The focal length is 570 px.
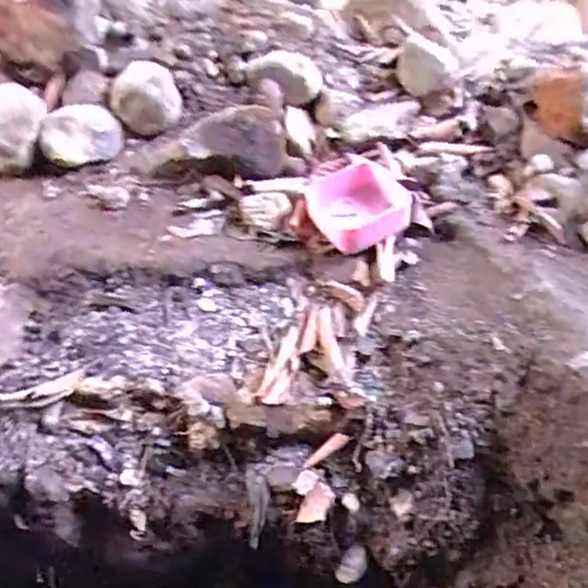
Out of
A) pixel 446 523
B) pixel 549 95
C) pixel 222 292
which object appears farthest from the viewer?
pixel 549 95

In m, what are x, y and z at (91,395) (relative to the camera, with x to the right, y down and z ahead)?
(-0.251, 0.126, 0.704)

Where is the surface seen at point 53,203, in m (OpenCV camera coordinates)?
(-0.354, -0.133, 0.838)

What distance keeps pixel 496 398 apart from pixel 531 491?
0.10 meters

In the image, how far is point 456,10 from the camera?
6.628ft

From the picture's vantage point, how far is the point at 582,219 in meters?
0.76

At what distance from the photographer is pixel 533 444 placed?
1.981ft

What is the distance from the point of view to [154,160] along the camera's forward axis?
3.019ft

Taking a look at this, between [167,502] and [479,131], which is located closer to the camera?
[167,502]

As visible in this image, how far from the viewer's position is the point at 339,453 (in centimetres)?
69.6

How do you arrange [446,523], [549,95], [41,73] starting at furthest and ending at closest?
1. [41,73]
2. [549,95]
3. [446,523]

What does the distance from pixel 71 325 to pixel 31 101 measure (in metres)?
0.38

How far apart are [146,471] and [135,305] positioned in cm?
21.6

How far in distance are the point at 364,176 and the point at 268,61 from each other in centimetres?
30.3

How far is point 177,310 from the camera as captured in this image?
77.1 cm

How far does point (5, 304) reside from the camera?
2.457 ft

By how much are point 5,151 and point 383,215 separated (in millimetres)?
580

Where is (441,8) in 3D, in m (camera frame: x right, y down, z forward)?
(0.503, -0.973, 1.943)

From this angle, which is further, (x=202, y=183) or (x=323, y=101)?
(x=323, y=101)

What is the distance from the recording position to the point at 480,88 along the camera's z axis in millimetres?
980

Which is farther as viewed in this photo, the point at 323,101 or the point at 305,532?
the point at 323,101

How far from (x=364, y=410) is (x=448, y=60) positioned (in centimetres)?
67.8

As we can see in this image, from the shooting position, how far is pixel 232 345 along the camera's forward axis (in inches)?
29.37
